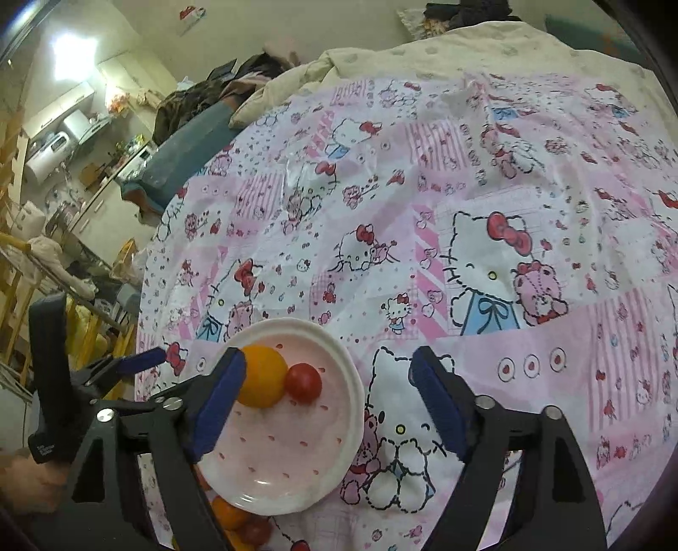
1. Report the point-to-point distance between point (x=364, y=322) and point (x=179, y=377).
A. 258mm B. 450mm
A.
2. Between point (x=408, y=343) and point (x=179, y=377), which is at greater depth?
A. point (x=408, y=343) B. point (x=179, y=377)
B.
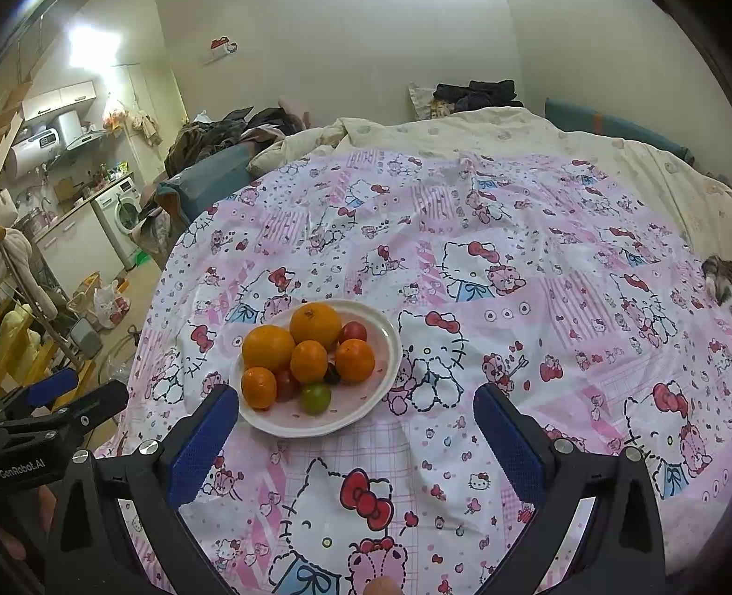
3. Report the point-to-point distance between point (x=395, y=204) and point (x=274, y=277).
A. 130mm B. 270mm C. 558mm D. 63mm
B.
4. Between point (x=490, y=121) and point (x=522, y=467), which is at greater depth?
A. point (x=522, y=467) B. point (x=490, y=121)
B.
